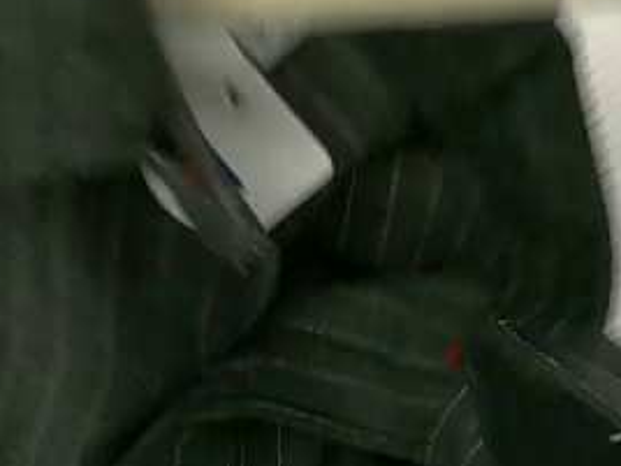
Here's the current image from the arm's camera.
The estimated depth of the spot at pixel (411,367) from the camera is 0.236 m.
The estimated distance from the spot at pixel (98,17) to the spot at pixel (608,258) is 0.161 m.
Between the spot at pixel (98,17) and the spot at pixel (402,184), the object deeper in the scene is the spot at pixel (402,184).
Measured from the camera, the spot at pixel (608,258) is 0.247 m away.
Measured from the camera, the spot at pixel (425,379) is 0.236 m away.
